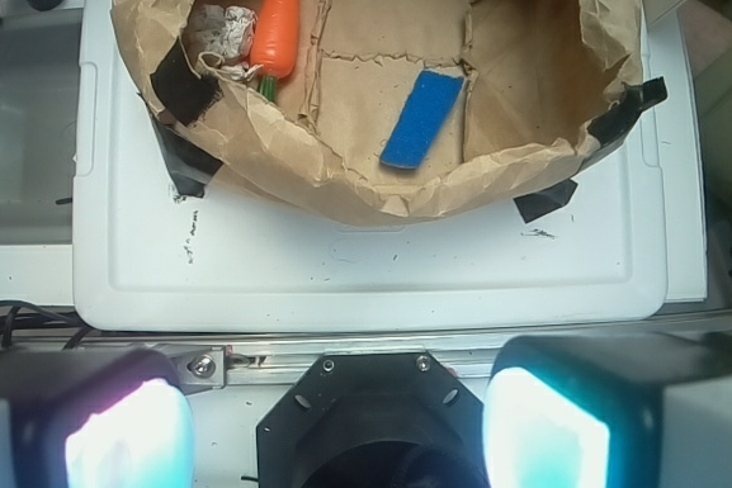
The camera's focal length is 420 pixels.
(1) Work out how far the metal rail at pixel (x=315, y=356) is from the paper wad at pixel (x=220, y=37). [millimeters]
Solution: The actual distance between the metal rail at pixel (x=315, y=356) and the paper wad at pixel (x=220, y=37) is close to 216 mm.
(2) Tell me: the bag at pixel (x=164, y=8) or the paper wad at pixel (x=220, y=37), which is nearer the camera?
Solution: Comparing the bag at pixel (x=164, y=8) with the paper wad at pixel (x=220, y=37), the nearer to the camera is the bag.
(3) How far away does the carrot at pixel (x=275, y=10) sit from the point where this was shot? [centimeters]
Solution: The distance from the camera to the carrot at pixel (x=275, y=10) is 27.1 cm.
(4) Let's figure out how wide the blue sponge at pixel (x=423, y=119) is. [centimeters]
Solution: To fit around the blue sponge at pixel (x=423, y=119), the fingers should spread 2.7 cm.
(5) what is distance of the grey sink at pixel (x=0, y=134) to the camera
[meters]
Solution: The camera is separated from the grey sink at pixel (x=0, y=134) by 0.360 m.
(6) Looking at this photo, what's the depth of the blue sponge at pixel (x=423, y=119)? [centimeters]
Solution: From where the picture was taken, the blue sponge at pixel (x=423, y=119) is about 27.4 cm away.
